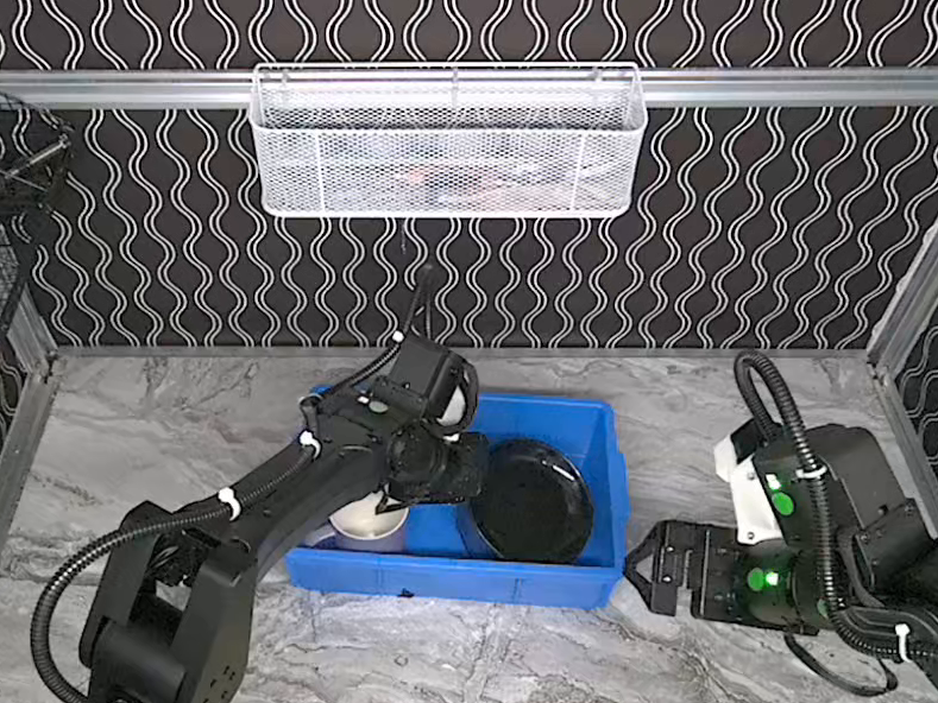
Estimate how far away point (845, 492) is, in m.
0.493
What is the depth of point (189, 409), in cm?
116.7
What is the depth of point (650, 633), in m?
0.964
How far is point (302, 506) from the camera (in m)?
0.620
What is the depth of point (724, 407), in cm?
117.0
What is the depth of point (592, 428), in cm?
105.3
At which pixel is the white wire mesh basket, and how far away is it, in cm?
(555, 153), 96.3 cm
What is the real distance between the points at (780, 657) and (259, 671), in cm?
55.3
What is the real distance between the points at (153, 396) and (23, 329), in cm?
20.9
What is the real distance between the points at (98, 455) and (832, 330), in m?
1.009
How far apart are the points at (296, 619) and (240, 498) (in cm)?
43.3
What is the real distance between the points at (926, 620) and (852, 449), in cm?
10.0
